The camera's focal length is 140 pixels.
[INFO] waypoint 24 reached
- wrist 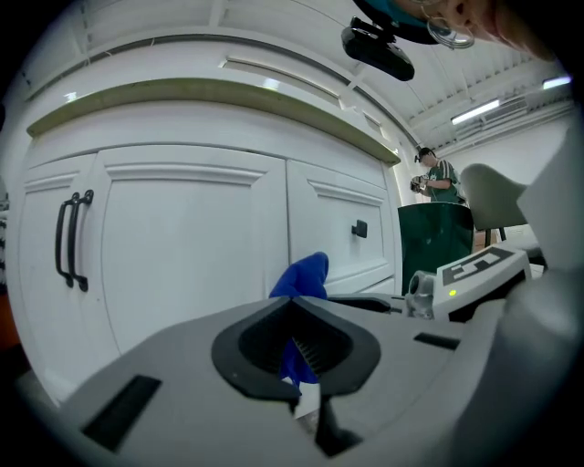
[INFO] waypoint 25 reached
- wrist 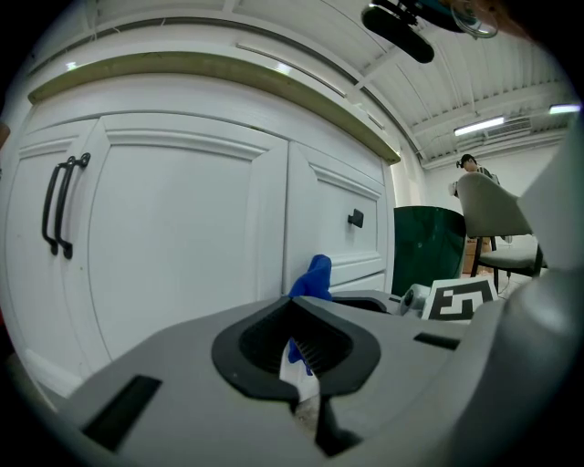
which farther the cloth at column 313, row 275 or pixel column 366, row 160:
pixel column 366, row 160
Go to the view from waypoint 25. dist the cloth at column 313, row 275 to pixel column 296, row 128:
223 mm
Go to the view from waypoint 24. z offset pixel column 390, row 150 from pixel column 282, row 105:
109 mm
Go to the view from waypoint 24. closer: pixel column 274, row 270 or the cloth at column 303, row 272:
the cloth at column 303, row 272
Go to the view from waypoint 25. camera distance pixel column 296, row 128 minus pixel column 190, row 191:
64 mm
